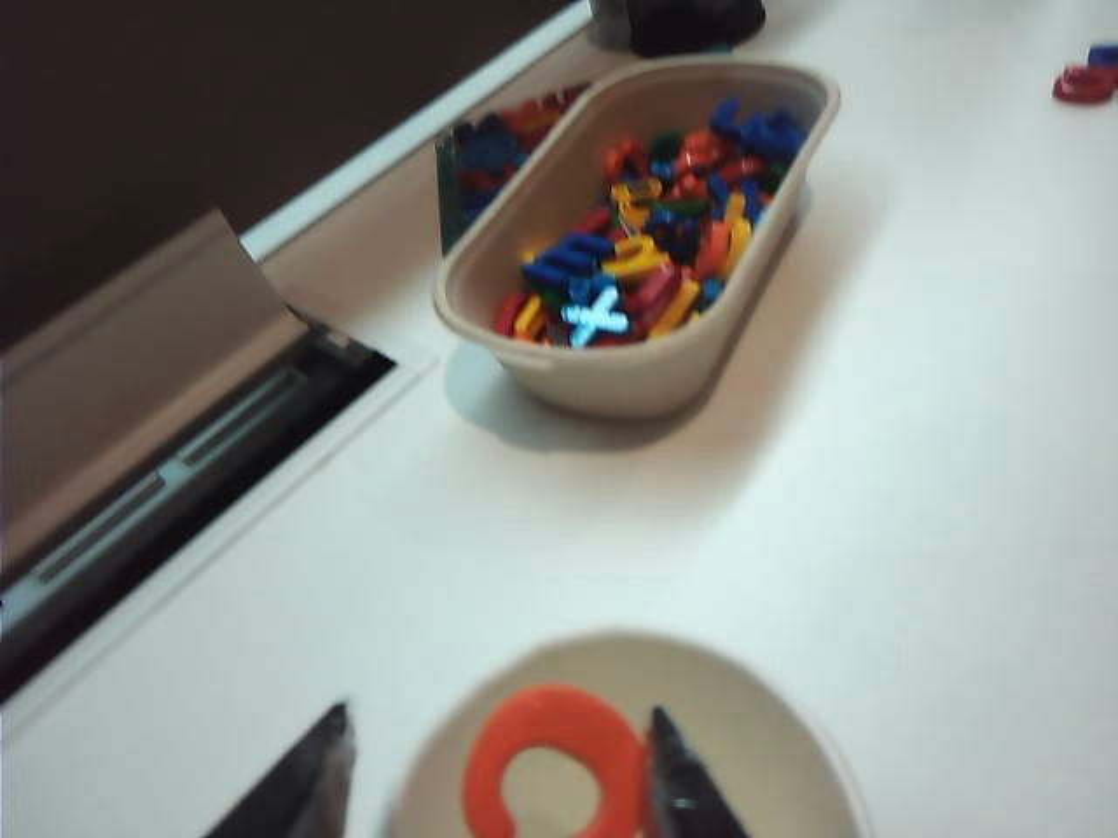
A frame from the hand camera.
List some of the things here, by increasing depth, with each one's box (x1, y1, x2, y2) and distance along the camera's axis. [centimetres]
beige bowl: [390, 634, 872, 838], 12.5 cm
beige plastic bin: [435, 56, 838, 417], 33.9 cm

